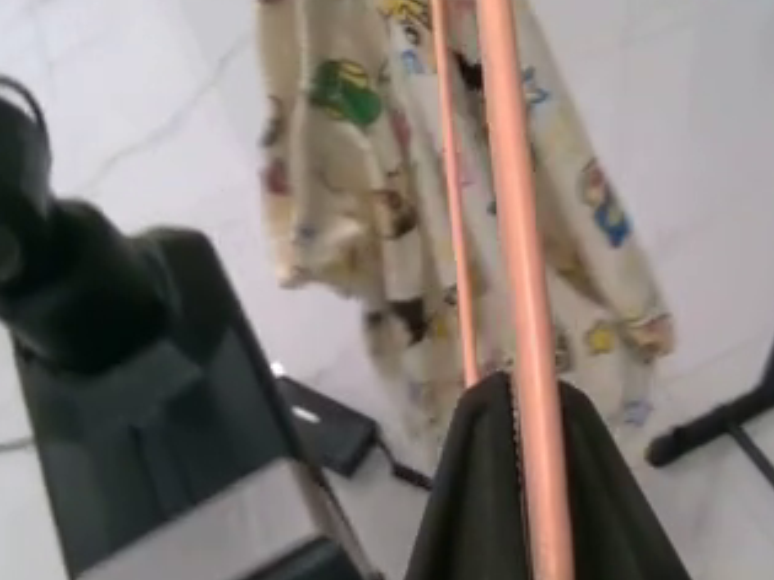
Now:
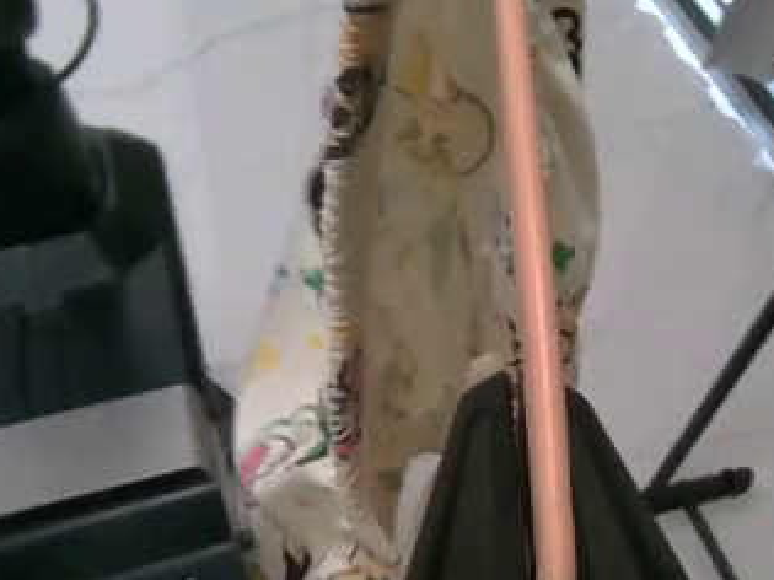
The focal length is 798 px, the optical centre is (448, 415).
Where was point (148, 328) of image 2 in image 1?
[242, 412]
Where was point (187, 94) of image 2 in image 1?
[217, 121]
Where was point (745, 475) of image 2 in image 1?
out of view
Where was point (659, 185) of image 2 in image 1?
[701, 61]
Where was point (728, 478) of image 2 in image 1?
out of view
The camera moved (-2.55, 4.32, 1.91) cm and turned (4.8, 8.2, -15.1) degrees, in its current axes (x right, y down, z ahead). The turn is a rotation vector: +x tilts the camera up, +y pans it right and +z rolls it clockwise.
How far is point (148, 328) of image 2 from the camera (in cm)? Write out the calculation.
Match in image 1: (242, 412)
Lens distortion: small
Corrected for the turn = (242, 412) rotated by (-4.8, -8.2, 15.1) degrees = (115, 408)
Disparity in y = 408 − 328 = 80 px
Pixels from centre = 408 − 415 = -7 px
Depth = (focal length × move down − pixels from centre × move ahead) / disparity = (798 × 4.32 − (-7) × 1.91) / 80 = (3447.36 − (-13.37)) / 80 = 3460.73 / 80 = 43.3 cm
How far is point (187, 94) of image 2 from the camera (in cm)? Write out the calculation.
Match in image 1: (217, 121)
Lens distortion: small
Corrected for the turn = (217, 121) rotated by (-4.8, -8.2, 15.1) degrees = (177, 118)
Disparity in y = 118 − 94 = 24 px
Pixels from centre = 118 − 415 = -297 px
Depth = (focal length × move down − pixels from centre × move ahead) / disparity = (798 × 4.32 − (-297) × 1.91) / 24 = (3447.36 − (-567.27)) / 24 = 4014.63 / 24 = 167.3 cm
